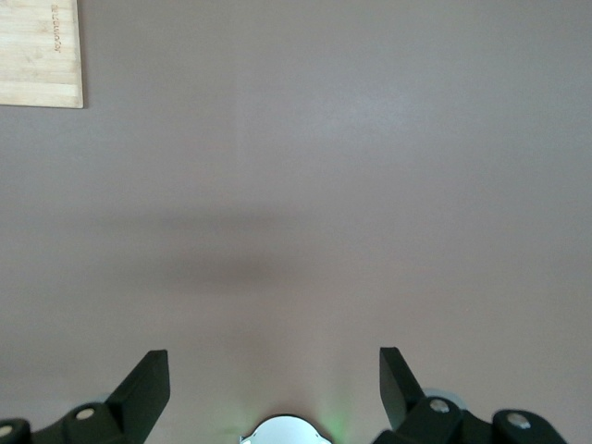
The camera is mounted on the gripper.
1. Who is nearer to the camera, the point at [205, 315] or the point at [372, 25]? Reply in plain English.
Looking at the point at [205, 315] and the point at [372, 25], what sits nearer the lens is the point at [372, 25].
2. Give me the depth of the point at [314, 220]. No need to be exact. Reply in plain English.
In this image, the depth of the point at [314, 220] is roughly 64 cm.
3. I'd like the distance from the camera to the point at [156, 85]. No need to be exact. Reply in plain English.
The point at [156, 85] sits 60 cm from the camera.
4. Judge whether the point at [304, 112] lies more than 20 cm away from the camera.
yes
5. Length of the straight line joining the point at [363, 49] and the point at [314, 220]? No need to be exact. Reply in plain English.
Measured point to point, the point at [363, 49] and the point at [314, 220] are 30 cm apart.
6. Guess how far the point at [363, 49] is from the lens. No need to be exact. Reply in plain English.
Seen from the camera, the point at [363, 49] lies at a depth of 59 cm.
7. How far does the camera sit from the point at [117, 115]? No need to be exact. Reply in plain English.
Seen from the camera, the point at [117, 115] lies at a depth of 61 cm.
